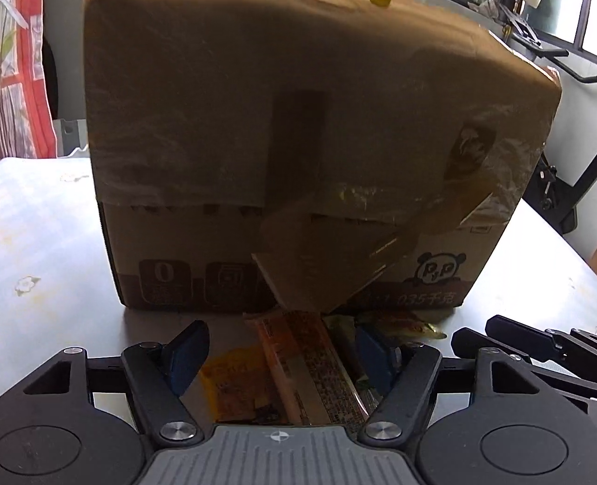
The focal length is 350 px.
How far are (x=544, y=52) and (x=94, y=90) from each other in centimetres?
152.1

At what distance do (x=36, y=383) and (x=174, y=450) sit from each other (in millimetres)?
48

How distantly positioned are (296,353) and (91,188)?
1.057 feet

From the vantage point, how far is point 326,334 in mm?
212

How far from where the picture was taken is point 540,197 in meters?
1.218

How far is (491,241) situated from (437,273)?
53 millimetres

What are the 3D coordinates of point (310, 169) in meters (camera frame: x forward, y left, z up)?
(0.186, -0.006, 0.039)

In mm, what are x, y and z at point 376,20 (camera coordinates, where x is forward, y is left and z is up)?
(136, -38, 104)

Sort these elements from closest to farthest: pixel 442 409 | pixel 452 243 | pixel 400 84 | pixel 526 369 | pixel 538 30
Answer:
pixel 526 369
pixel 400 84
pixel 442 409
pixel 452 243
pixel 538 30

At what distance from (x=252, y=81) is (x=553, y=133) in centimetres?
185.9

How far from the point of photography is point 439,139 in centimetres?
18.5

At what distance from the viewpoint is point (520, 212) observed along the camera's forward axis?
0.511 m

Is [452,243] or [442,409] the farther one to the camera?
[452,243]

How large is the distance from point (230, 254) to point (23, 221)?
0.267m

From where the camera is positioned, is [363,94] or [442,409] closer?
[363,94]

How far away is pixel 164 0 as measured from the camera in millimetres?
118

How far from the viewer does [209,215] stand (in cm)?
19.7

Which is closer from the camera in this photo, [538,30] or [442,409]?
[442,409]

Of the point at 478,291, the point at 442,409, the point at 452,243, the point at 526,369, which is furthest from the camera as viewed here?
the point at 478,291

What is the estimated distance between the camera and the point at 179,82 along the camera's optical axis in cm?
14.6

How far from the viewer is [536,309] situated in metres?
0.314

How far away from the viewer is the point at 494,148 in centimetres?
19.3

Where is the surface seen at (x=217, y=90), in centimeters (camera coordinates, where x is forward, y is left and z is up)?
(15.2, 3.8, 7.3)
